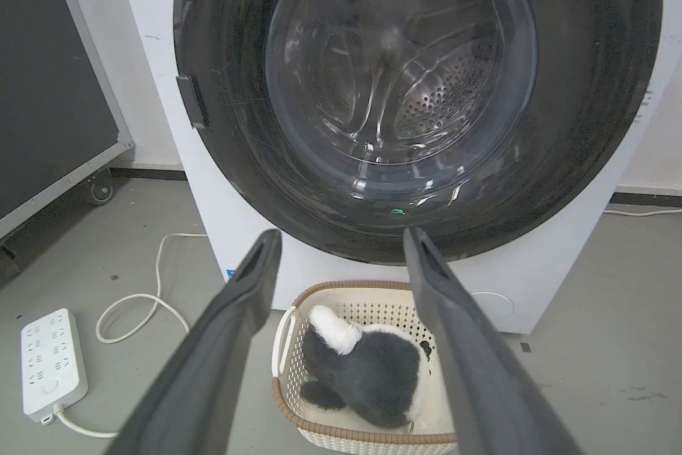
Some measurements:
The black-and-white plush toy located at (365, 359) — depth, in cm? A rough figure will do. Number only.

46

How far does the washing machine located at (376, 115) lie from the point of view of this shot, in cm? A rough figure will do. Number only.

41

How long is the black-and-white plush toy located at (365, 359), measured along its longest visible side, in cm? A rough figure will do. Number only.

20

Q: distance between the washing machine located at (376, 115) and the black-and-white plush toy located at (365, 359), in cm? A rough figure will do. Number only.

35

